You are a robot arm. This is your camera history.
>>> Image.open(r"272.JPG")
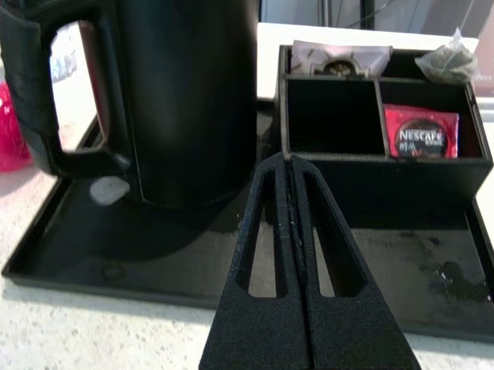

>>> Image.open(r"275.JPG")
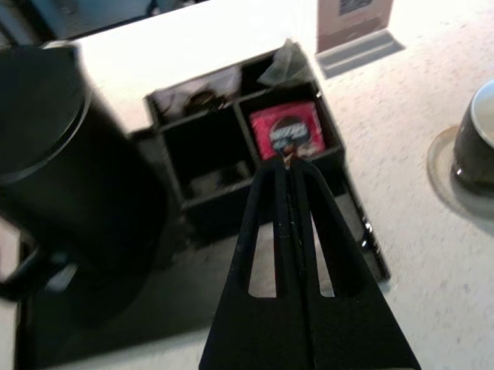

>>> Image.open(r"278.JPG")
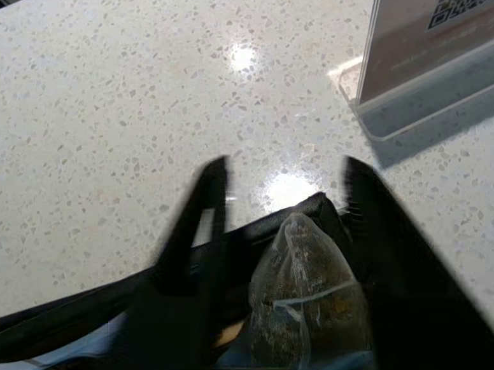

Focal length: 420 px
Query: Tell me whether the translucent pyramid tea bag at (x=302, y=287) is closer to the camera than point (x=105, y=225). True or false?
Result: true
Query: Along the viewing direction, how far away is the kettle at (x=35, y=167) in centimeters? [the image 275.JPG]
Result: 27.2 cm from the camera.
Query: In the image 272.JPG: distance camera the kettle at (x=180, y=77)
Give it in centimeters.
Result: The kettle at (x=180, y=77) sits about 26.7 cm away.
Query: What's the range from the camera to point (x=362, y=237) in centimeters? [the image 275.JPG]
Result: Maybe 40.1 cm.
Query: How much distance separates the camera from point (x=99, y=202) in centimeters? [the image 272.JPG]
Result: Point (x=99, y=202) sits about 33.3 cm away.
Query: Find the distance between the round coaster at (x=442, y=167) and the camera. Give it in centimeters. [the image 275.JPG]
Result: It's 43.2 cm away.
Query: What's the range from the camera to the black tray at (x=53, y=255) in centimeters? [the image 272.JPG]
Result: Maybe 31.4 cm.
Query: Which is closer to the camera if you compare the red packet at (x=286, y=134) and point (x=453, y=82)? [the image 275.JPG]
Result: The nearer one is the red packet at (x=286, y=134).
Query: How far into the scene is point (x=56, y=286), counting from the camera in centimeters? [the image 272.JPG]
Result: 29.3 cm or so.
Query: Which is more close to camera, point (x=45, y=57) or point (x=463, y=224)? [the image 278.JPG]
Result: Point (x=463, y=224), I think.
